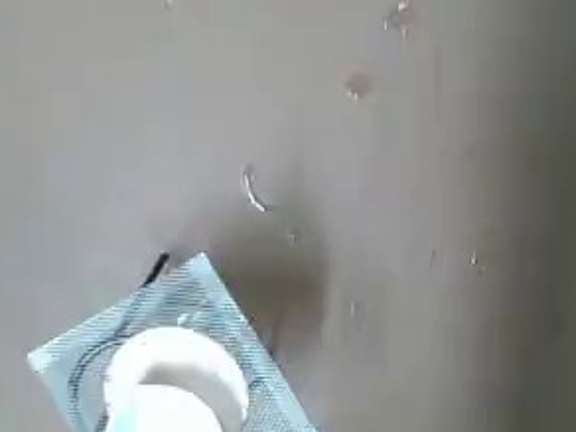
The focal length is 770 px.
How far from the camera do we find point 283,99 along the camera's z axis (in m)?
0.54

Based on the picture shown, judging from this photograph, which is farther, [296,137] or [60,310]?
[60,310]

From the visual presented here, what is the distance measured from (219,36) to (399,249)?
0.19 meters

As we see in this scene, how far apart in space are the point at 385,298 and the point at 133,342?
19.2cm

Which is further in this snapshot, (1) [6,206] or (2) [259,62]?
(1) [6,206]

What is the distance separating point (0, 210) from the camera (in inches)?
22.41

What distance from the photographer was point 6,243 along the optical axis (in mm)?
572

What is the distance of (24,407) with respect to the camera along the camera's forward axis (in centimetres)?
58.7

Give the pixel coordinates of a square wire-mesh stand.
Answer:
(265, 413)

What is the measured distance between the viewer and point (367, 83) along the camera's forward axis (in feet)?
1.73

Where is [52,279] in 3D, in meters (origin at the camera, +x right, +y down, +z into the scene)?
(-0.175, 0.047, 0.571)

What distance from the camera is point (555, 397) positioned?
53.8cm

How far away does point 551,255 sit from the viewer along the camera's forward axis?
1.728 feet

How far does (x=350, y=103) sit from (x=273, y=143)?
0.06 meters

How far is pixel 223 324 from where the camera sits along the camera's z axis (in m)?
0.42

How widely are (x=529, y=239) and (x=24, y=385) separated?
391 mm

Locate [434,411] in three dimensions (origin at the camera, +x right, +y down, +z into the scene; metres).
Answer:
(0.107, 0.143, 0.550)
